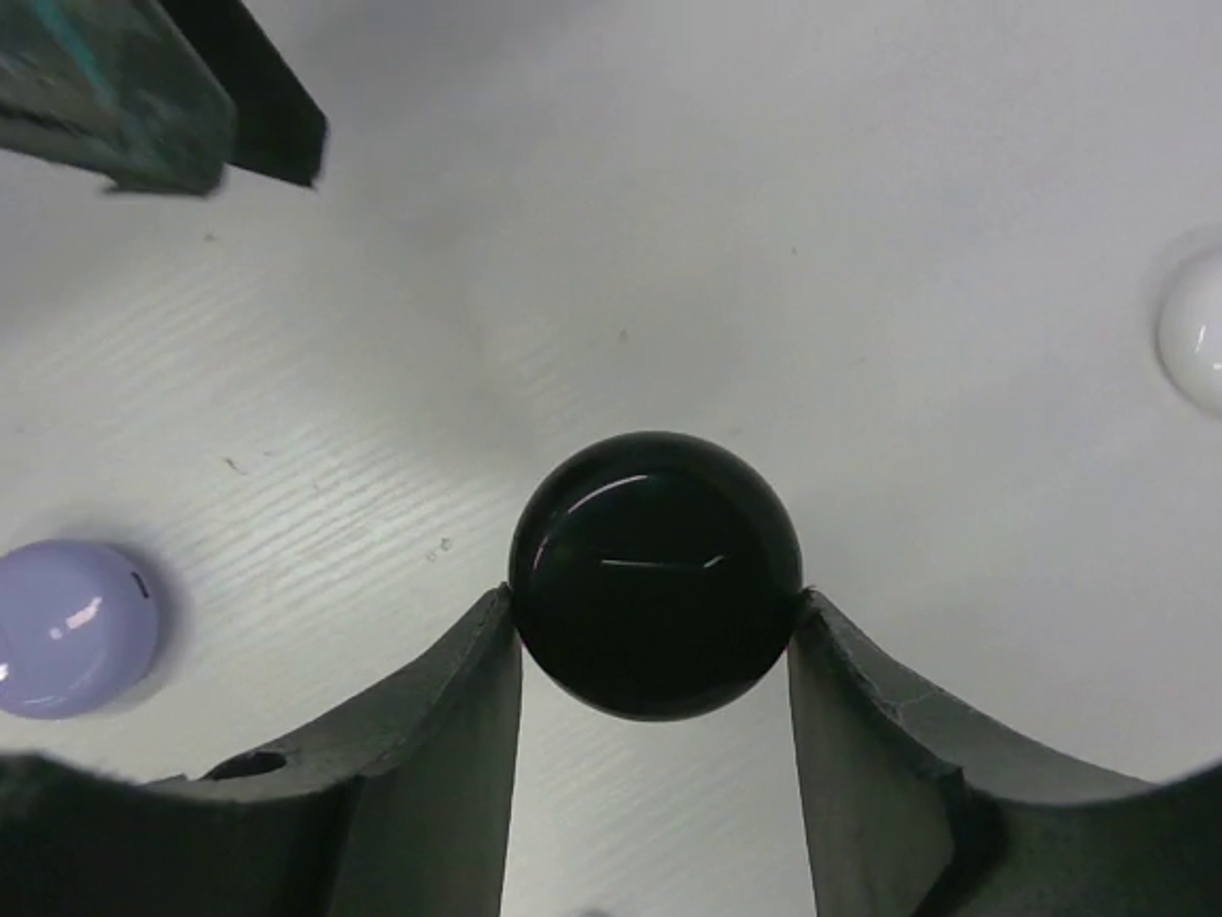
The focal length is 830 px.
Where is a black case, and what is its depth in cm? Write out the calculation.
Pixel: (654, 542)
Endpoints: (510, 577), (800, 577)
Span in pixels = 800 - 510 = 290 px
True span ≈ 4.6 cm
Depth = focal length × true span / span in pixels = 830 × 4.6 / 290 = 13.2 cm
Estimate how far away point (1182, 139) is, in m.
0.26
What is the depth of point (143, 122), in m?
0.09
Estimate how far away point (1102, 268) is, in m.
0.25
